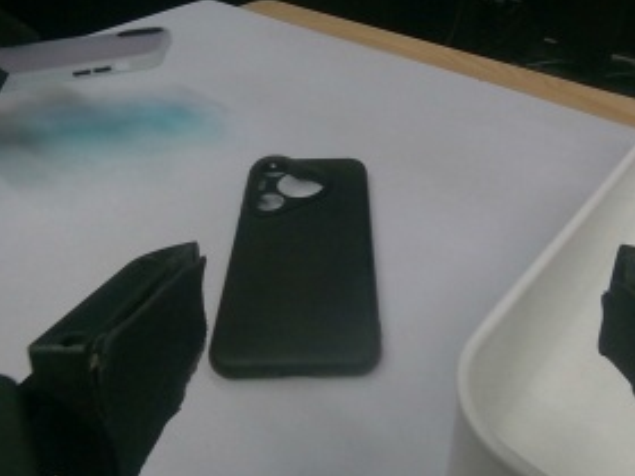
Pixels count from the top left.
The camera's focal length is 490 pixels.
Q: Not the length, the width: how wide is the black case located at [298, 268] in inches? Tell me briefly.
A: 3.0 inches
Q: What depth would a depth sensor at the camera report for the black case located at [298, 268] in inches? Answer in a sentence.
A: The camera is 10.1 inches from the black case located at [298, 268].
